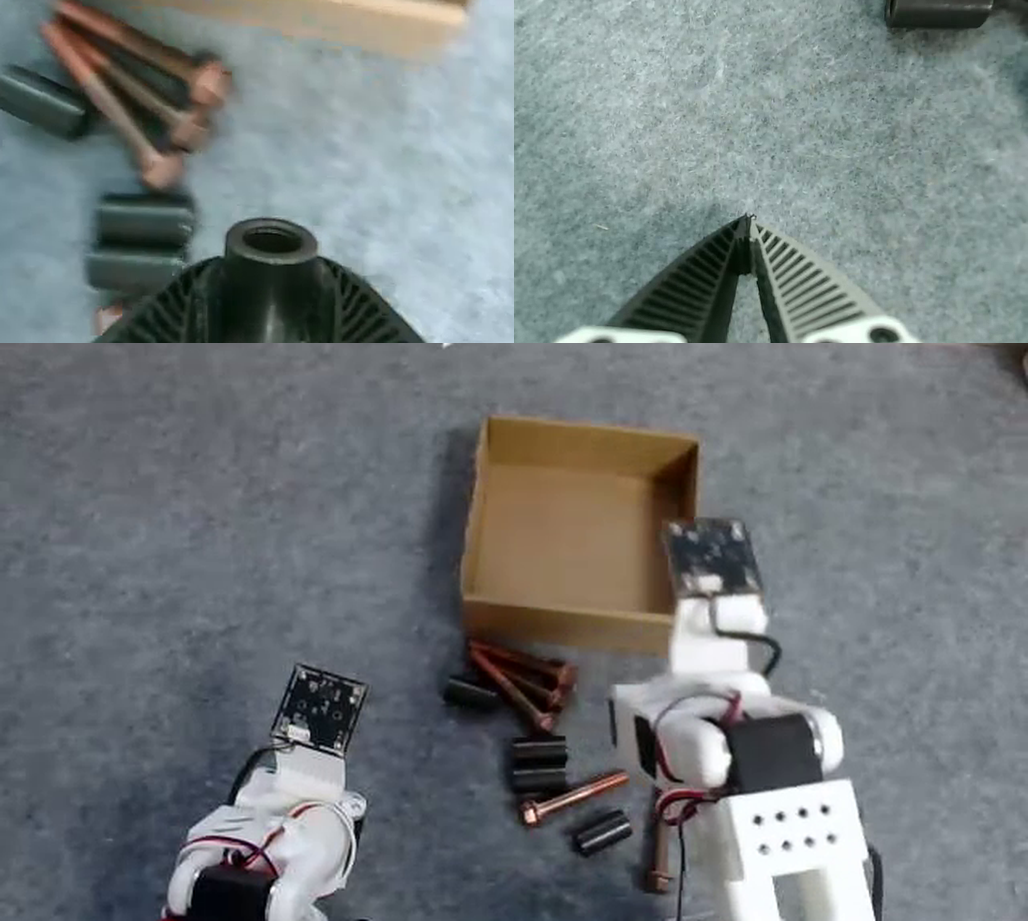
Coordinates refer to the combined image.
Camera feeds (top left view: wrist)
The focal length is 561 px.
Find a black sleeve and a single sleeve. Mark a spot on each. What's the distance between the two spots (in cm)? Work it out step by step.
Black sleeve: pixel (266, 331), depth ≈ 11.6 cm
Single sleeve: pixel (39, 101), depth ≈ 20.6 cm
Offset across the image ≈ 10.5 cm
Depth offset = 20.6 − 11.6 = 9.0 cm
Total distance = √(offset across the image² + depth offset²) = √(10.5² + 9.0²) = 13.8 cm
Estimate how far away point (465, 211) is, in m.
0.211
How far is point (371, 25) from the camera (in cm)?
18.6
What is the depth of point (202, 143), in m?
0.212
